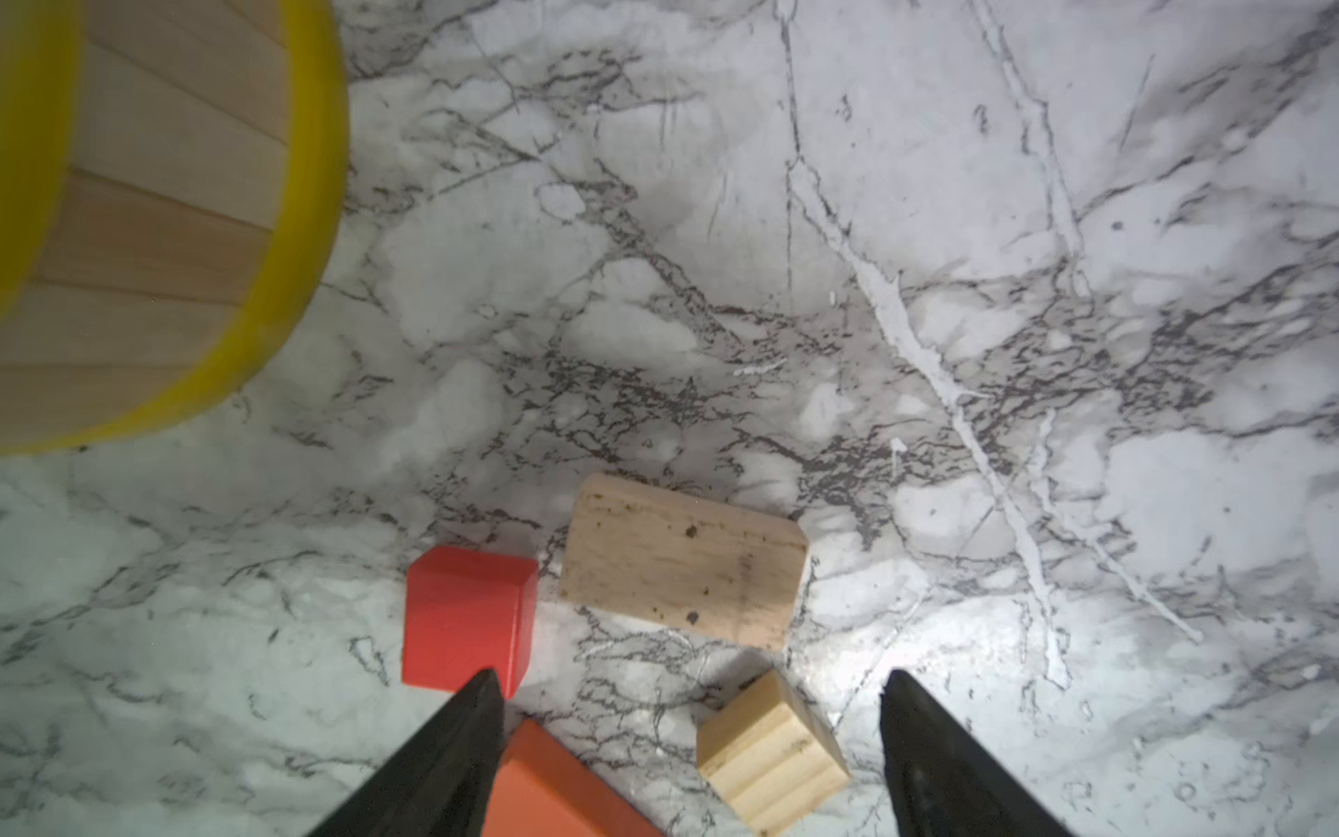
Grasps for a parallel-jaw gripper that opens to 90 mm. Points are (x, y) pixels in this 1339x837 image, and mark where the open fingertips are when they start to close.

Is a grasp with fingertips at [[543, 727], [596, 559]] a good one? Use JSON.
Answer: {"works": false, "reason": "finger_hits_object"}

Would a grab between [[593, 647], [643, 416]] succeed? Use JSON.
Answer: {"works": true}

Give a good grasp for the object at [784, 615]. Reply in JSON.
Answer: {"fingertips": [[660, 646], [704, 454]]}

